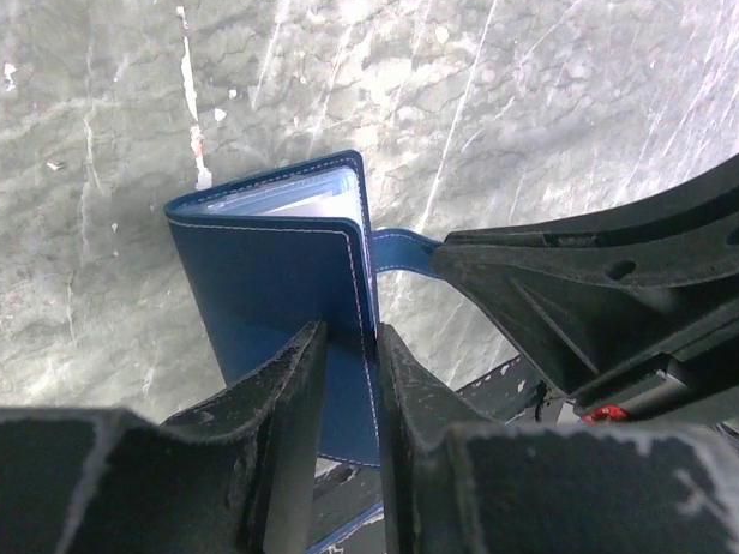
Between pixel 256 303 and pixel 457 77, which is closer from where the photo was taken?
pixel 256 303

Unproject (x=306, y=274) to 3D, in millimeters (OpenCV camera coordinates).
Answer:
(-18, -1, 139)

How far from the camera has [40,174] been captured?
138mm

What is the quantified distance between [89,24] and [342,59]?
89 mm

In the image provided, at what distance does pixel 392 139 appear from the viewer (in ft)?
0.709

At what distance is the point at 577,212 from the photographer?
0.351 metres

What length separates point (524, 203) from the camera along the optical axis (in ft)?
0.990

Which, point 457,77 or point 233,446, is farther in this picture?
point 457,77

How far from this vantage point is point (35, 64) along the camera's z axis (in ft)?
0.422

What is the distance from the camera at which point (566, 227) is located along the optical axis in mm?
174

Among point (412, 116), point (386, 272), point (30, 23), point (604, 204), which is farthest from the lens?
point (604, 204)

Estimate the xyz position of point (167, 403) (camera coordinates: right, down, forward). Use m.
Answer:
(-0.083, 0.052, 0.192)

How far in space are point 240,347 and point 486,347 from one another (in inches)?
8.35

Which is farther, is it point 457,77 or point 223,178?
point 457,77

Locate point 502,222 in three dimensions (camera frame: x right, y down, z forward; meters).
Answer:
(0.083, -0.034, 0.294)

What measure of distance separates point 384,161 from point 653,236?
115 mm

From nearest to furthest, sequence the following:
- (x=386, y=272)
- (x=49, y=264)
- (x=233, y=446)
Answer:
(x=233, y=446) < (x=49, y=264) < (x=386, y=272)

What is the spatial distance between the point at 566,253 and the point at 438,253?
0.054 m

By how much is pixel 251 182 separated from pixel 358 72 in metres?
0.065

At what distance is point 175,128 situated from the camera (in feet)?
0.515

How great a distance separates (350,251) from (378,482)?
0.228 metres

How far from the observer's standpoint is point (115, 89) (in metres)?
0.142

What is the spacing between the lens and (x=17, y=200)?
137mm
